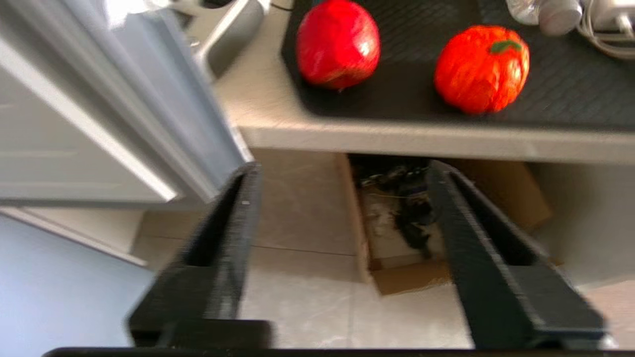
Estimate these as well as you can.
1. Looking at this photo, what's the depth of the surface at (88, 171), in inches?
Around 11.7 in.
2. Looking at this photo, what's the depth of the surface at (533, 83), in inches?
Around 12.5 in.
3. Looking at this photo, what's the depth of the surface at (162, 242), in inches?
Around 48.0 in.
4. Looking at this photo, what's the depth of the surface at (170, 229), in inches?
Around 48.8 in.
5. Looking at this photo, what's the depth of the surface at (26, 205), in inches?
Around 15.5 in.
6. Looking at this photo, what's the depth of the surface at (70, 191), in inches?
Around 13.4 in.
